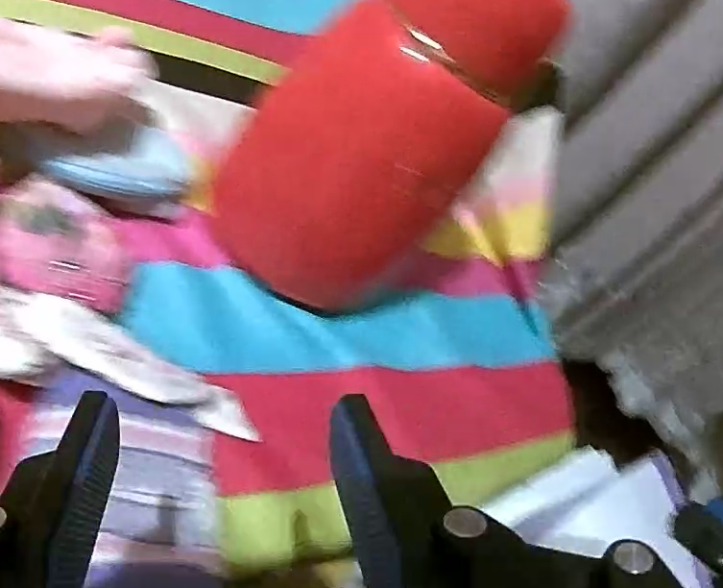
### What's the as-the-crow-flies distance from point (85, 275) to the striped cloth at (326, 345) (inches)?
About 6 inches apart.

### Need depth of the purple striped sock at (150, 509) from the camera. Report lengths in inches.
Approximately 8 inches.

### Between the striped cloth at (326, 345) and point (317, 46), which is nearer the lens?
Point (317, 46), it seems.

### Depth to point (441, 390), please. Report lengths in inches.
Point (441, 390) sits about 16 inches away.

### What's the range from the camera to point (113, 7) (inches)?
I'd say 17 inches.

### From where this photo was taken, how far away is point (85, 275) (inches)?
I'd estimate 10 inches.

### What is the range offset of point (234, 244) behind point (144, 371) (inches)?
My estimate is 4 inches.

